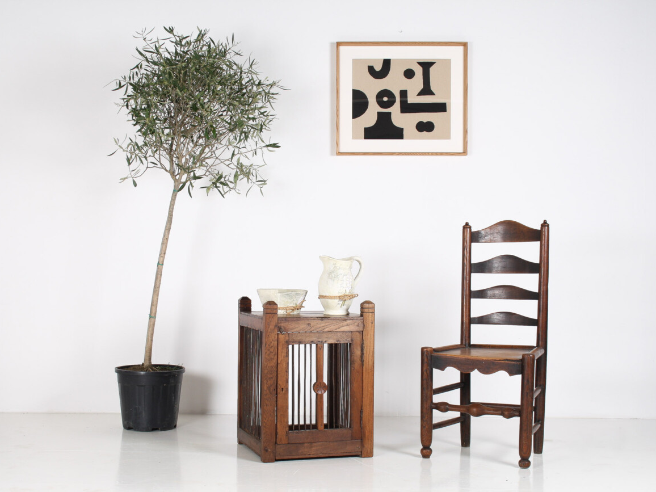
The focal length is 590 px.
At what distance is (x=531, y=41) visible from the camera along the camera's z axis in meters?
3.42

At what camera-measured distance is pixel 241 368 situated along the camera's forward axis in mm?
2765

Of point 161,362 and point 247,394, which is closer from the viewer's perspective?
point 247,394

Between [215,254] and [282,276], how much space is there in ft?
1.33

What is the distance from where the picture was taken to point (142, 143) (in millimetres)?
3398

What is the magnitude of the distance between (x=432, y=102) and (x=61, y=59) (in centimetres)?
216

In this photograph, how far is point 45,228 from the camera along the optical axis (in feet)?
11.1

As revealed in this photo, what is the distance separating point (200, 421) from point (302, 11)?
7.81ft

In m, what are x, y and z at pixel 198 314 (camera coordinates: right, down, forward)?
(-0.74, 0.39, 3.39)

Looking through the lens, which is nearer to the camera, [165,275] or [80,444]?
[80,444]

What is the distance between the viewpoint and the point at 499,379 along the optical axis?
3389mm

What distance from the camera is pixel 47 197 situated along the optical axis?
3390 mm

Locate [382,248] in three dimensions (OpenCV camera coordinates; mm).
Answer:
(313, 16, 3417)

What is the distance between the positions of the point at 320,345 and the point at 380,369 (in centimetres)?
106

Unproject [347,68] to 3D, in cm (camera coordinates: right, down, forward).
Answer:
(11, -102, 340)

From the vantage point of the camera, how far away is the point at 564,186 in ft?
11.2

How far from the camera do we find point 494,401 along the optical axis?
3373 millimetres

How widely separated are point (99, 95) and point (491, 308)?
8.48 ft

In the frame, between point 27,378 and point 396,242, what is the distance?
224 centimetres

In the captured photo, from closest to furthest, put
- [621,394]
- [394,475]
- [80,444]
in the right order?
[394,475], [80,444], [621,394]

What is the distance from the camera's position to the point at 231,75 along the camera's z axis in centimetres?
300

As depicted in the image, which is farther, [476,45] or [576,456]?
[476,45]

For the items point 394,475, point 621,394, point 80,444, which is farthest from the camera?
point 621,394
